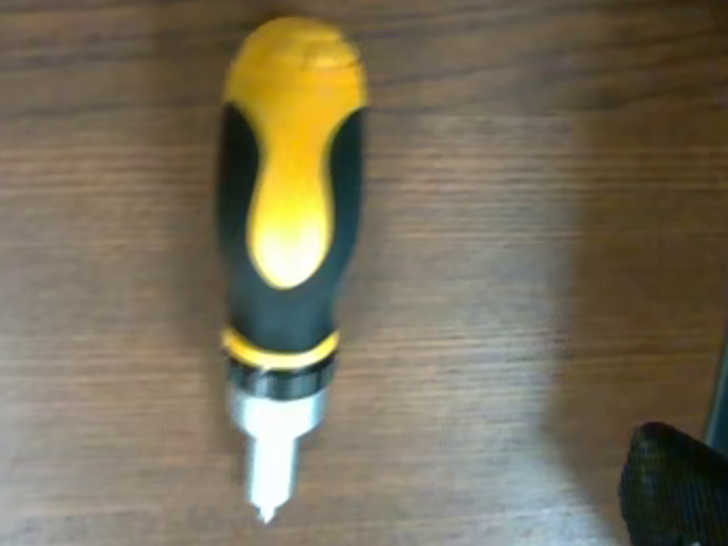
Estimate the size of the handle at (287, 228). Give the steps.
Physical size ≈ 6.8 cm
Edges: (280, 369), (298, 17)
Size in pixels = sqrt((298 - 280)^2 + (369 - 17)^2) = 352 px
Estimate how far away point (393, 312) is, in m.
0.17
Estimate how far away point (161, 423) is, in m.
0.17
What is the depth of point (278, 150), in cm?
12.1
